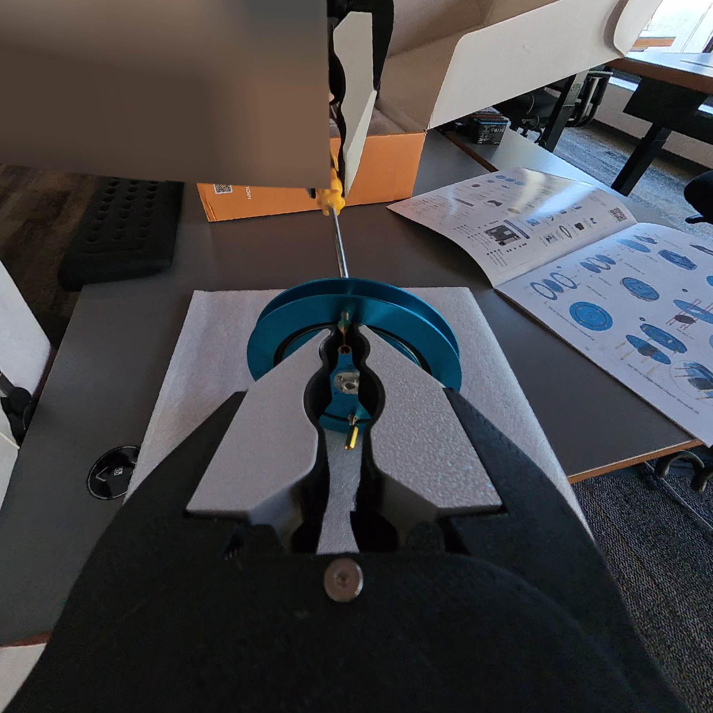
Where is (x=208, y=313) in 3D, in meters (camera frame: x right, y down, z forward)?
(-0.137, -0.040, 0.293)

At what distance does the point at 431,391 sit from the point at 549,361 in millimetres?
245

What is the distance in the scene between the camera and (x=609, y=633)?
0.048 m

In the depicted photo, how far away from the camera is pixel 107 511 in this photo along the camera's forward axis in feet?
0.616

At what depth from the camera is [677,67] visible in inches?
38.14

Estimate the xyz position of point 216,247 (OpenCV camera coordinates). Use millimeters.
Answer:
(-163, -126, 366)

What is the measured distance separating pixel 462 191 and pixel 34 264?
1.890 meters

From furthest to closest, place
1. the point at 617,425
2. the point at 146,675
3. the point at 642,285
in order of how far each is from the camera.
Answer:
the point at 642,285
the point at 617,425
the point at 146,675

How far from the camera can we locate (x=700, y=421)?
0.258 meters

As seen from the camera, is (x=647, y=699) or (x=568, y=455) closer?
(x=647, y=699)

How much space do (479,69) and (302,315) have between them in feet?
1.404

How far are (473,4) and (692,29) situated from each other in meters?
3.653

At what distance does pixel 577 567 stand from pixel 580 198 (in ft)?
1.802

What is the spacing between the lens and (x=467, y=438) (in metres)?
0.080

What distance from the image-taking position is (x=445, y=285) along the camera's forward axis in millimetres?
349

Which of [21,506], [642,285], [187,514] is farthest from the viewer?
[642,285]

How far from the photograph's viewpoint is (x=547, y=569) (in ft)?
0.183

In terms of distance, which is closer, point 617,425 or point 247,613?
point 247,613

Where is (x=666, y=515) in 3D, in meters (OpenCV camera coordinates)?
(0.854, 0.438, 0.908)

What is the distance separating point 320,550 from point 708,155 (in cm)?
388.1

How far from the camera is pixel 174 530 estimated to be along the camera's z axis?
0.197 ft

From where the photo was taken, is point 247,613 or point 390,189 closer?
point 247,613

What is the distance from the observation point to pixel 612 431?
0.248 metres
